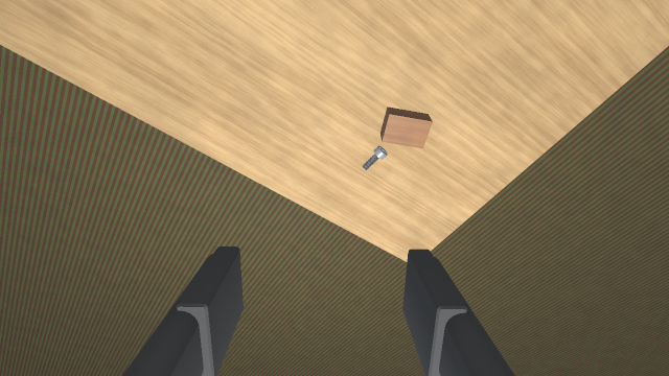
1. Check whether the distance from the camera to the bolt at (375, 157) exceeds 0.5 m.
No.
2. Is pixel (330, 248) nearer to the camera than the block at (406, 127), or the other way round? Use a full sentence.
Between pixel (330, 248) and the block at (406, 127), the nearer to the camera turns out to be the block at (406, 127).
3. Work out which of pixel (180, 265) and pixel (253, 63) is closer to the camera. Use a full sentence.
Depth-wise, of pixel (180, 265) and pixel (253, 63), the nearer is pixel (253, 63).
